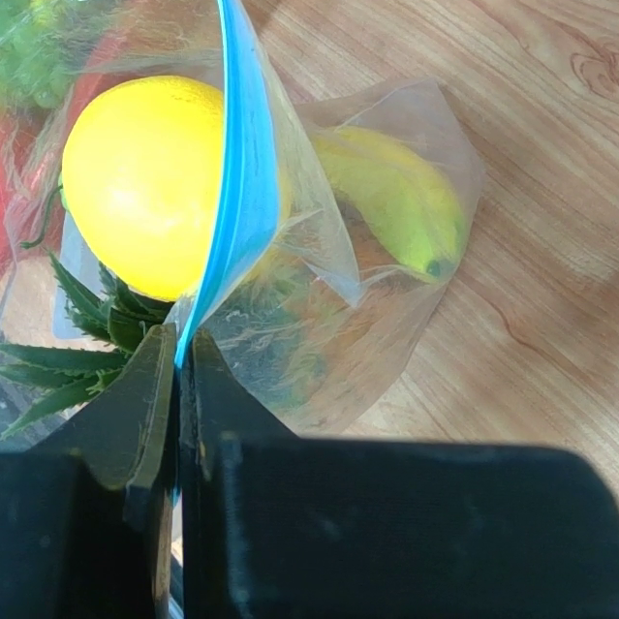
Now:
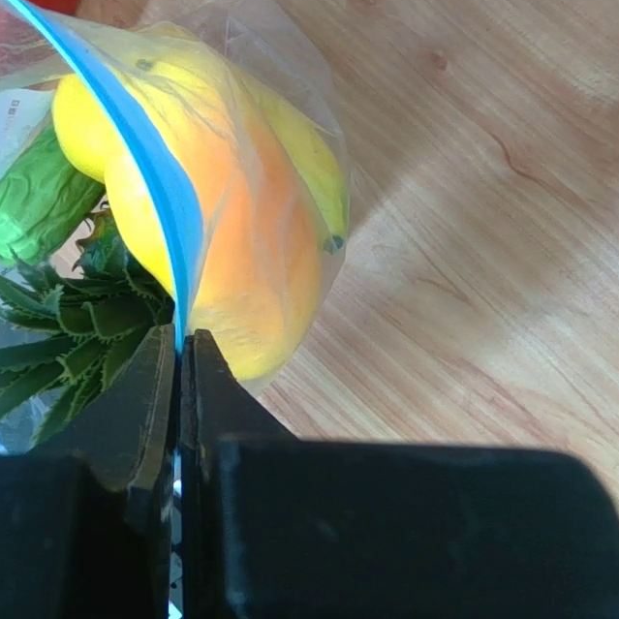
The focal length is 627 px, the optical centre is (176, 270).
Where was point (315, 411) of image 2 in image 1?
hidden
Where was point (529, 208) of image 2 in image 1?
[530, 376]
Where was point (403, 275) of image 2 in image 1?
[410, 434]
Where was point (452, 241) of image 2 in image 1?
[458, 404]
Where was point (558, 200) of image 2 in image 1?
[558, 369]
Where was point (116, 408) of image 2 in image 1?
on the gripper
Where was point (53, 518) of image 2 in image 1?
on the gripper
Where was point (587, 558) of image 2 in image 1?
on the gripper
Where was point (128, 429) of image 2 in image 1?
on the gripper
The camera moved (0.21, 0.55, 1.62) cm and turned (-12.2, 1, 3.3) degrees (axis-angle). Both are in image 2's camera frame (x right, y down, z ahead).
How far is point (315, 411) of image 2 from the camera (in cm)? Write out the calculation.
Same point in image 1: hidden, so can't triangulate
Depth ~ 37.1 cm
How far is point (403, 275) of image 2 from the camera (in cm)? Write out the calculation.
Same point in image 1: (410, 434)
Lens distortion: small
Corrected for the turn = (410, 434) rotated by (12.2, -1, -3.3) degrees = (396, 284)
Parallax in y = 284 - 275 = 9 px, too small to triangulate
Depth ~ 32.5 cm
